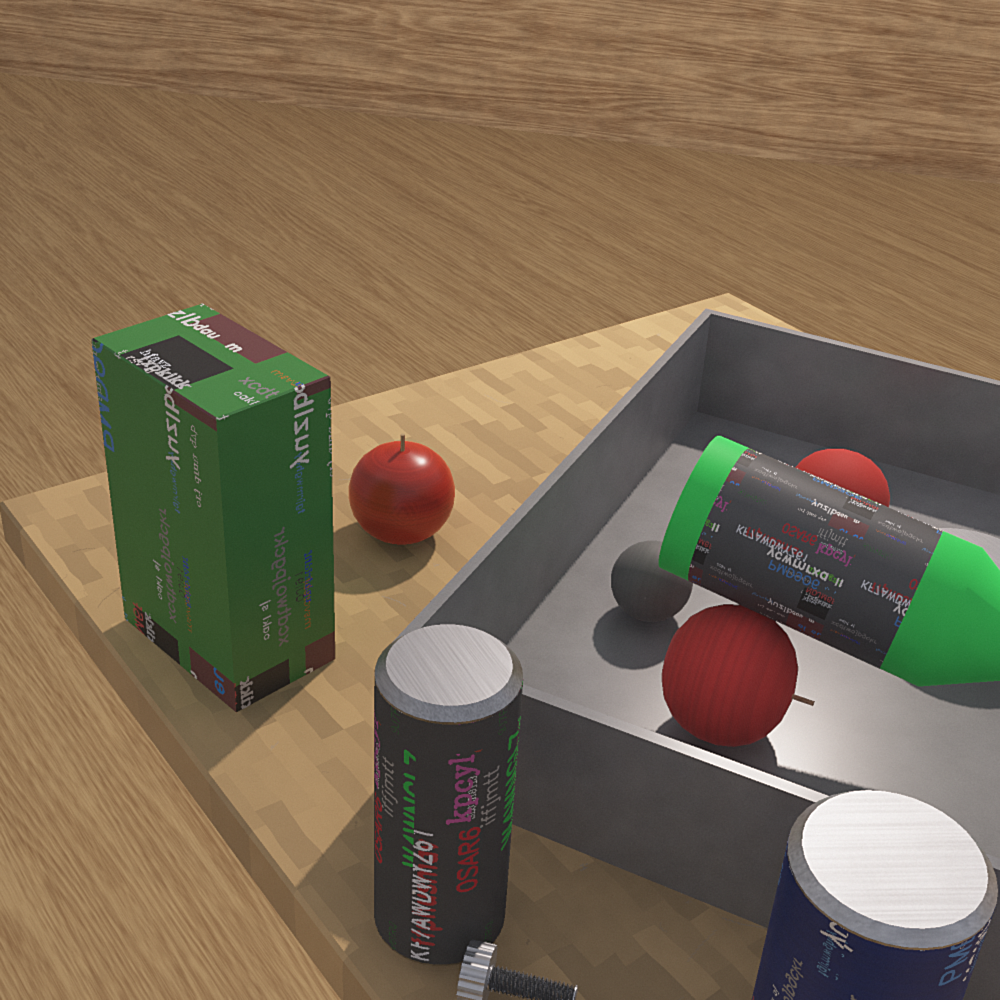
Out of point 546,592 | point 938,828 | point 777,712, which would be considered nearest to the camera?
point 938,828

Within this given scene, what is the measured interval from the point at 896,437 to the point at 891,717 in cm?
24.9

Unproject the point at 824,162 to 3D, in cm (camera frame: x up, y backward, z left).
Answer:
(87.3, -361.2, -84.0)

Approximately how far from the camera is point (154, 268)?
2858 mm

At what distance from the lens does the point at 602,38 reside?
3.56 meters

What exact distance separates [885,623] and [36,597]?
1550 millimetres

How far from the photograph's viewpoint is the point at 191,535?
0.63 m

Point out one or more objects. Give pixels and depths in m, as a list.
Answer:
- box [220, 499]: 0.600 m
- can [443, 789]: 0.493 m

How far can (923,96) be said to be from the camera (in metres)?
3.48

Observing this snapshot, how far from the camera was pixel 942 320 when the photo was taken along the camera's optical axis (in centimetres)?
283.7

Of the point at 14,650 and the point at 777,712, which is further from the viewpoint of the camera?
the point at 14,650

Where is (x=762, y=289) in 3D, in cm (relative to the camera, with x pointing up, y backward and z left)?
(44.1, -292.3, -55.0)

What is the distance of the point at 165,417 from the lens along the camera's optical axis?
2.001 ft

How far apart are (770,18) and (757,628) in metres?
3.13

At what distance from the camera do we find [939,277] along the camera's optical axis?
3.02 meters

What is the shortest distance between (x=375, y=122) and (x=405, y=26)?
25.7 cm

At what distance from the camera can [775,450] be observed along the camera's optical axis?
2.939 ft
